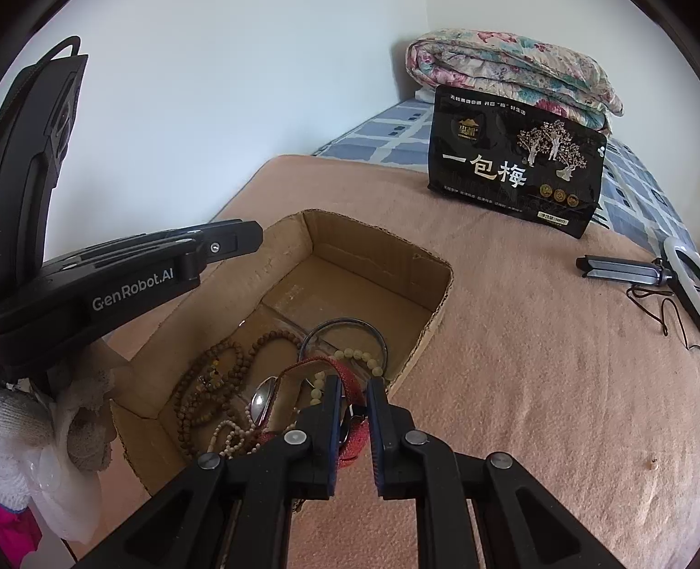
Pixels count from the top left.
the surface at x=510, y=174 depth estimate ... 29.4 centimeters
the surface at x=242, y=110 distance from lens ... 38.9 centimeters
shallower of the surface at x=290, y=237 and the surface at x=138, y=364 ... The surface at x=138, y=364
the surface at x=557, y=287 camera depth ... 24.5 centimeters
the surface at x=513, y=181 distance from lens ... 29.6 centimeters
